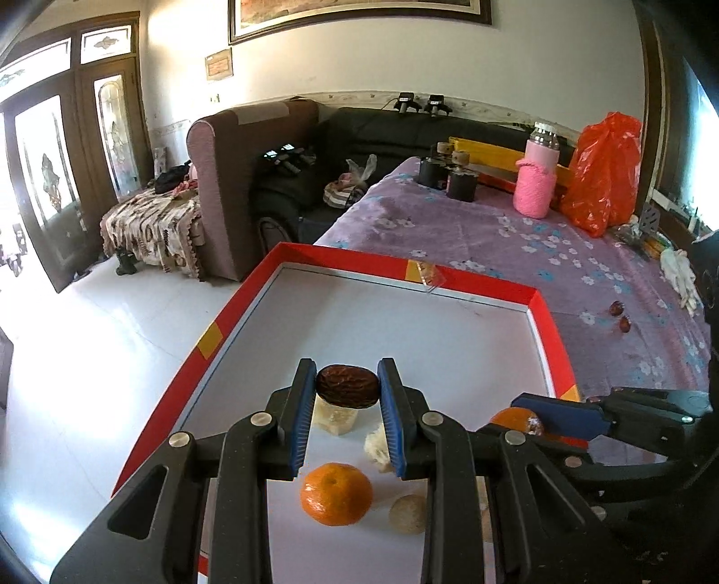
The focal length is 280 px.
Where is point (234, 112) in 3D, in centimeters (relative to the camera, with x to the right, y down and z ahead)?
(-51.2, -83.9, 100.2)

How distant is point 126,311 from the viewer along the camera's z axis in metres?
1.338

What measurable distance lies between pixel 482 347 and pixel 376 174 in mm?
1306

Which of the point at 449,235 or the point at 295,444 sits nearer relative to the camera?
the point at 295,444

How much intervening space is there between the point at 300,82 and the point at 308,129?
45.5 centimetres

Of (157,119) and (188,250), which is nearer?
(188,250)

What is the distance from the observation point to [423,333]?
0.213m

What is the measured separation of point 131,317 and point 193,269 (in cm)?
50.6

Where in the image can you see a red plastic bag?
[600,175]

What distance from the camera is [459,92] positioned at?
4.206 ft

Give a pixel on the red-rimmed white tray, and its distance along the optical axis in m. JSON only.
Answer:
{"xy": [386, 269], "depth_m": 0.254}

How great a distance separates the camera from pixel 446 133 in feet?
4.268

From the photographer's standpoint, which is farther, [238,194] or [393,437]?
[238,194]

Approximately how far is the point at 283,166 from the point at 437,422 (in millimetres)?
1422

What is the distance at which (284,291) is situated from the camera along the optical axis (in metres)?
0.247

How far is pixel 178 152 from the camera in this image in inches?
87.89

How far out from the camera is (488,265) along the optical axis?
30.5cm

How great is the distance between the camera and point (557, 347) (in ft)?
0.557

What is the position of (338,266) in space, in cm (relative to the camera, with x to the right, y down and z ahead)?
(-0.7, -2.7, 26.5)

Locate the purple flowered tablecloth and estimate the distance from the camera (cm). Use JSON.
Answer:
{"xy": [516, 237], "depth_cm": 36.4}

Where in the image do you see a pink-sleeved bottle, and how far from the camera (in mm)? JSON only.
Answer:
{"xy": [537, 179], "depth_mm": 381}

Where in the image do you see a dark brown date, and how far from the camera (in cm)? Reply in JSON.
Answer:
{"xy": [346, 392], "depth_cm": 11.1}
